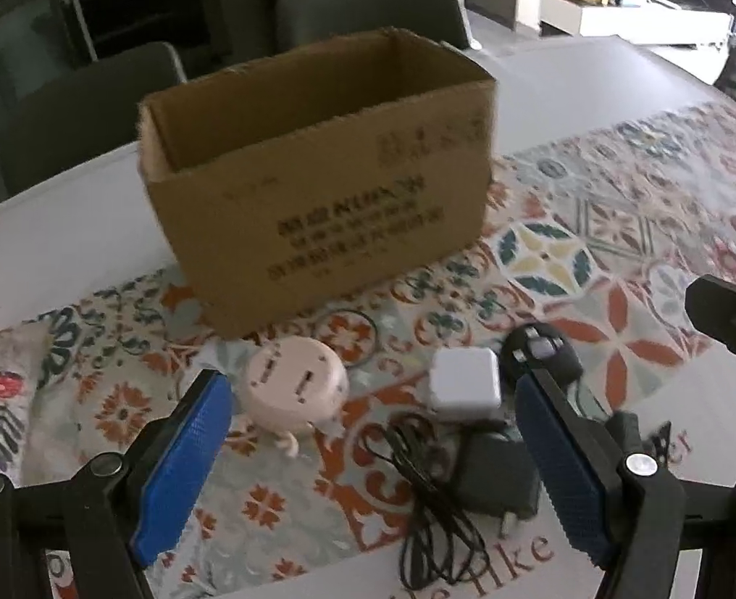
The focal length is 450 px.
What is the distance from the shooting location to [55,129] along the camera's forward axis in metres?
0.538

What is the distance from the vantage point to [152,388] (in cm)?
31.1

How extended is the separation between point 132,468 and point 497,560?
224mm

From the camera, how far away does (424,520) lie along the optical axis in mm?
230

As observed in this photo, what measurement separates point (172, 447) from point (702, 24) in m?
3.891

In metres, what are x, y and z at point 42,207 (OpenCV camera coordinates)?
(-0.453, -0.116, 0.487)

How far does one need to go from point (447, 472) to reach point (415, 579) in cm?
7.1

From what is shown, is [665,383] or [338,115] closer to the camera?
[665,383]

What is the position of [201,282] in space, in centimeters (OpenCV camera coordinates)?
(-10.7, -1.0, 27.4)

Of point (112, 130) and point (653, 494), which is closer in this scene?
point (653, 494)

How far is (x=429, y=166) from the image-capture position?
28.1 cm

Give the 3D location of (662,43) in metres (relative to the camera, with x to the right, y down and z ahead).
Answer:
(2.073, -1.734, 2.218)

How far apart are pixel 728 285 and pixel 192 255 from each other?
0.265 m

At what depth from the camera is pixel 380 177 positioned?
270 millimetres

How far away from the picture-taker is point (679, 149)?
0.446 metres

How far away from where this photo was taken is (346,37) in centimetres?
32.8

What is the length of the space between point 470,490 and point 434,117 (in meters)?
0.219

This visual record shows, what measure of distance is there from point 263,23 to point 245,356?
1.509m

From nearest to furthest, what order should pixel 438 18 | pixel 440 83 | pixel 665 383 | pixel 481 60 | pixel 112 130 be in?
pixel 665 383, pixel 440 83, pixel 112 130, pixel 481 60, pixel 438 18

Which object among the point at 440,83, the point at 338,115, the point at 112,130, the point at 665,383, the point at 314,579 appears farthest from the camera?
the point at 112,130

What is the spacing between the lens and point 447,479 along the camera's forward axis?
0.841ft

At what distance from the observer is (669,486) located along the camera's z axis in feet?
0.211

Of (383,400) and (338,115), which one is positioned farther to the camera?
(338,115)
